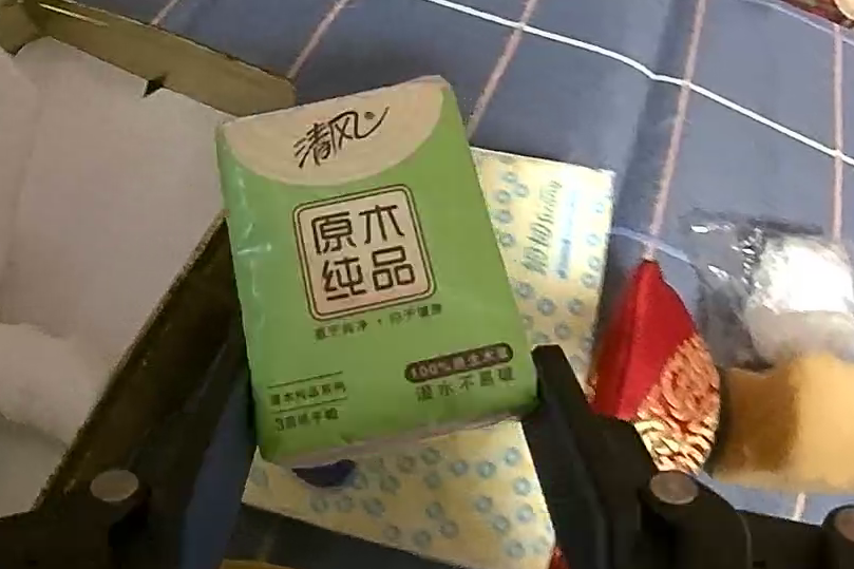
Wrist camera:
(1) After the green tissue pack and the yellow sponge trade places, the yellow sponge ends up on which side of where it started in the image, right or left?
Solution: left
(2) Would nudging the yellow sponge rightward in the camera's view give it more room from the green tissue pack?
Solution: yes
